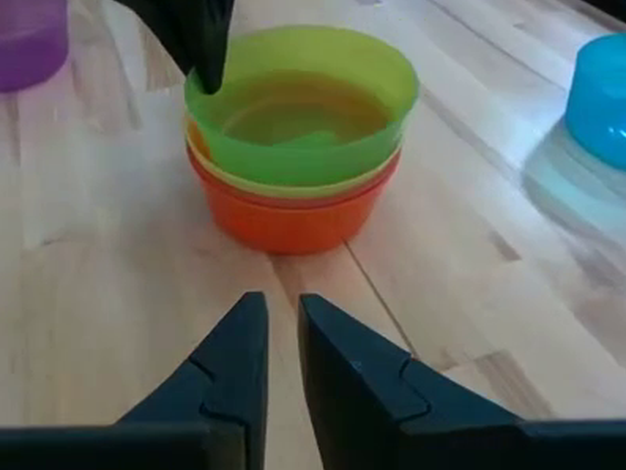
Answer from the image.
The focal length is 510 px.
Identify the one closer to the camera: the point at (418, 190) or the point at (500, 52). The point at (418, 190), I think.
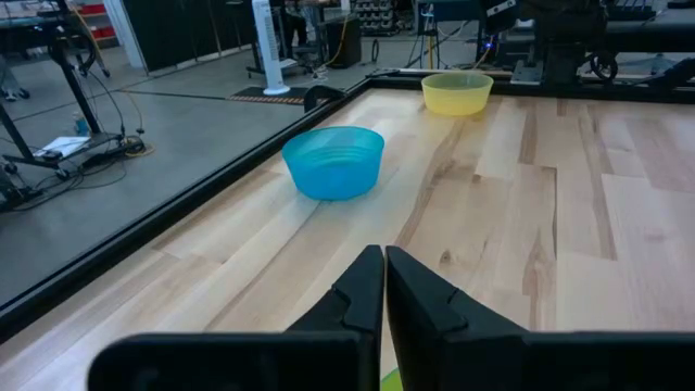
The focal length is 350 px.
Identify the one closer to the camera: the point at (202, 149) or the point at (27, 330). The point at (27, 330), I think.
